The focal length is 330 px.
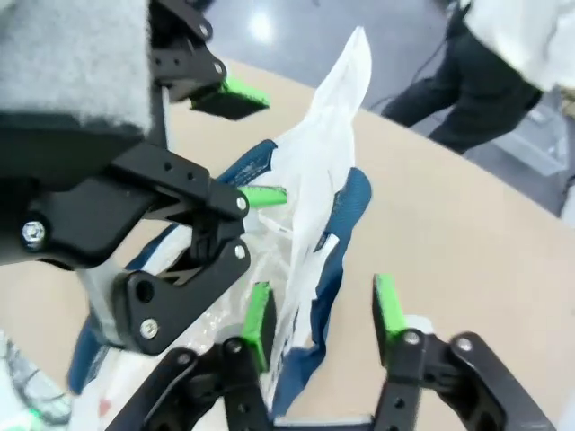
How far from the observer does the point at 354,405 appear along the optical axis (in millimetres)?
360

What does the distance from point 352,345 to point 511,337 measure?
260 millimetres

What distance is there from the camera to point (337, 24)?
181.6cm

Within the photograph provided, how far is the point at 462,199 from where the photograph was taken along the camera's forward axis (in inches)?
18.07

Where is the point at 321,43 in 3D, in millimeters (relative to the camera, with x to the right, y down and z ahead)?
(175, -1062, 1738)

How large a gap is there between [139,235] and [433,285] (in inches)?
15.99

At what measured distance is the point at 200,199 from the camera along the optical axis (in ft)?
0.39

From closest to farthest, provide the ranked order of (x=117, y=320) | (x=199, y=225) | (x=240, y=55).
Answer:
(x=117, y=320), (x=199, y=225), (x=240, y=55)

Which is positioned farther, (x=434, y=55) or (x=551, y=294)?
(x=434, y=55)

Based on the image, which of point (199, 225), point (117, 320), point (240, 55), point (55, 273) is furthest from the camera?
point (240, 55)

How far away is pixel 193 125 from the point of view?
465 millimetres

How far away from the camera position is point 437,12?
204.0 cm

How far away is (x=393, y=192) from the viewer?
45.5 cm

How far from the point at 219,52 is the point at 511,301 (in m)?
1.80

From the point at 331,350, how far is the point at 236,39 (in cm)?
184.1

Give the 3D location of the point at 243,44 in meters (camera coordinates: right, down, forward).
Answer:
(-0.281, -1.026, 1.681)

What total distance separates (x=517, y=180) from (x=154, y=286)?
73.30 inches

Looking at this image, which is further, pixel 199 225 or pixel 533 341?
pixel 533 341

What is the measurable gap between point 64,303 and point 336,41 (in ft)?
6.33

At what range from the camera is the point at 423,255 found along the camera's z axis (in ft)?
1.41

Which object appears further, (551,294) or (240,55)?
(240,55)

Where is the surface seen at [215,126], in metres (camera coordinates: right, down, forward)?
(-0.115, -0.144, 0.468)

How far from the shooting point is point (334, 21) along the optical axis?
71.82 inches
